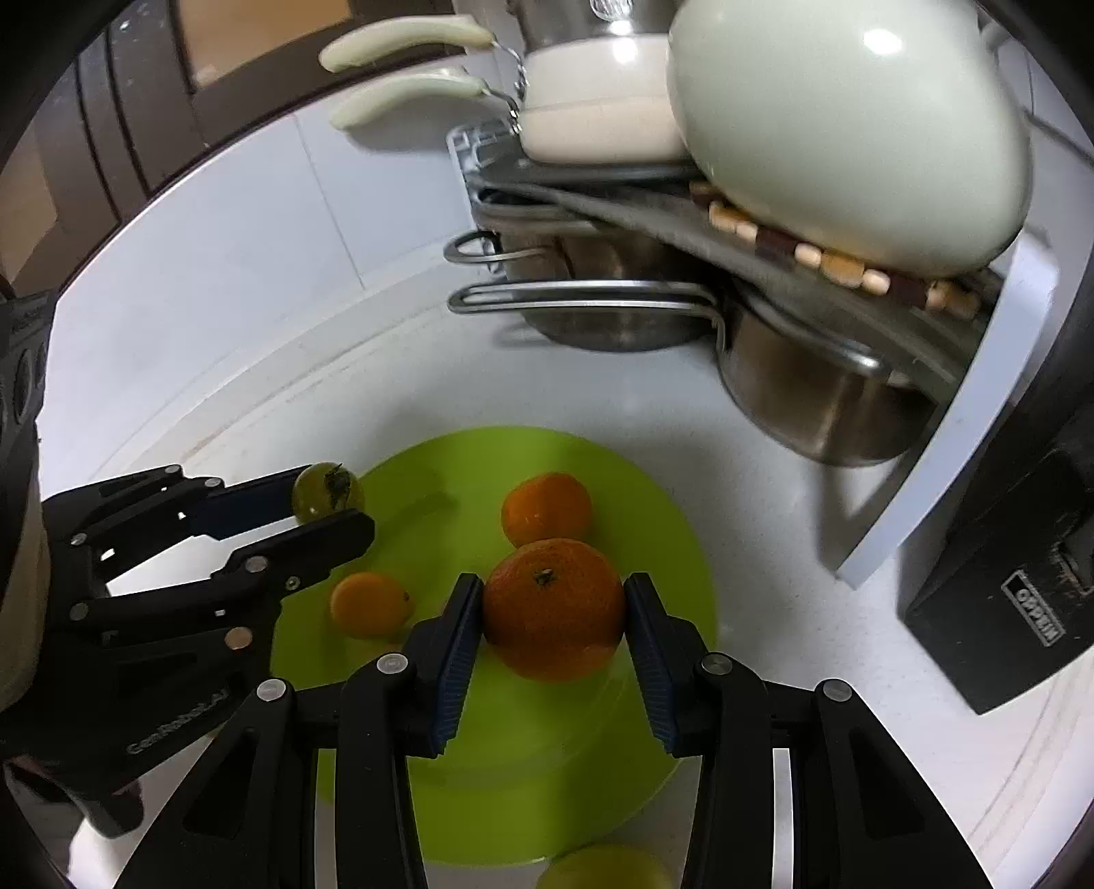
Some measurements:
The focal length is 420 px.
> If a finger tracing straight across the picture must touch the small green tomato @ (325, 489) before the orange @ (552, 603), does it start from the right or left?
Left
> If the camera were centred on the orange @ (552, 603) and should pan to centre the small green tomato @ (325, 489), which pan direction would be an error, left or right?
Right
